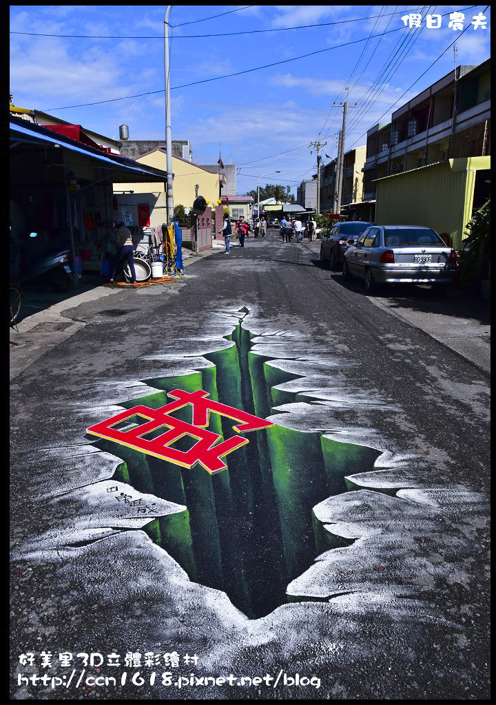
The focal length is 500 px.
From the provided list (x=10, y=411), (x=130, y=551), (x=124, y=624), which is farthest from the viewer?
(x=10, y=411)

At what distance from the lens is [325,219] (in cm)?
5456

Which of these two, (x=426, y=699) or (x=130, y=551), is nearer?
(x=426, y=699)

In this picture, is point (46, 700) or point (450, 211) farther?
point (450, 211)

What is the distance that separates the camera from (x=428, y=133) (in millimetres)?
37844

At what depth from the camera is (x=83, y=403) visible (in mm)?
5621

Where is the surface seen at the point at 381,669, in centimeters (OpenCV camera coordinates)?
(61, 146, 229)

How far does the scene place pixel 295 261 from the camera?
22016 millimetres

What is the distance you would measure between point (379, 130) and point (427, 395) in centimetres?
5371

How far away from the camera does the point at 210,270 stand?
19.0m

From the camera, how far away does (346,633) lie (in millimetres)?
2498

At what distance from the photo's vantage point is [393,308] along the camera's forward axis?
36.0 feet

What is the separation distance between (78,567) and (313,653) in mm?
1460

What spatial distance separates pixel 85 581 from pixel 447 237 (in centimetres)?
1411

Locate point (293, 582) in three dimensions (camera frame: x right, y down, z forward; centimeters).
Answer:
(26, 131, 284)

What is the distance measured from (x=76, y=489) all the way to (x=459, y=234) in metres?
12.9

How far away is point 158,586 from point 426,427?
3.12m

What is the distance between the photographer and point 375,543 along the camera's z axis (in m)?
3.19

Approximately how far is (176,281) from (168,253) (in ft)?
6.67

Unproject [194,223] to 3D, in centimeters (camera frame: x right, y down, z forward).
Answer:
(-309, -747, 2880)

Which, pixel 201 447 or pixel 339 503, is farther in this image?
pixel 201 447

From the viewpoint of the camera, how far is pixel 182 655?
7.81 ft

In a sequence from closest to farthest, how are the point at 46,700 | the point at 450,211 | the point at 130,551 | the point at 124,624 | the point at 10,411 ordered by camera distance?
the point at 46,700 < the point at 124,624 < the point at 130,551 < the point at 10,411 < the point at 450,211
